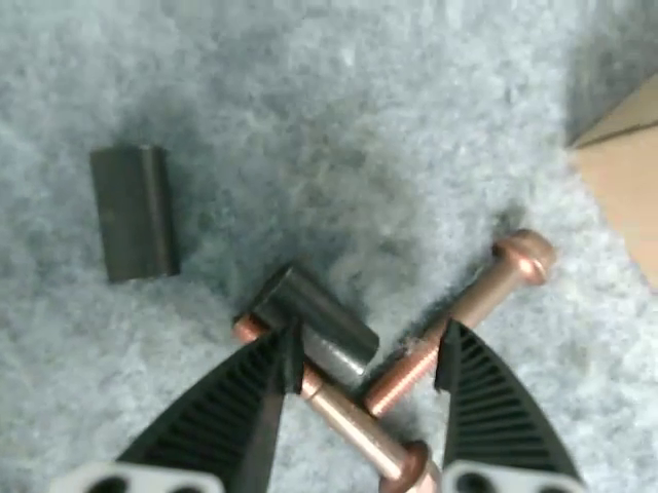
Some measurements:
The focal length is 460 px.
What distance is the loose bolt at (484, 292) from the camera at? 147 millimetres
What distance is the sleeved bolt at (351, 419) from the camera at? 135 millimetres
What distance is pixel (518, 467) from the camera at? 78 millimetres
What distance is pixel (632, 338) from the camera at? 177 millimetres
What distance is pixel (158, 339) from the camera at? 131 millimetres
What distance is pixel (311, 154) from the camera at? 144 millimetres
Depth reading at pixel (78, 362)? 125 millimetres
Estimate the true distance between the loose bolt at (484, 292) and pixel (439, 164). 45 millimetres
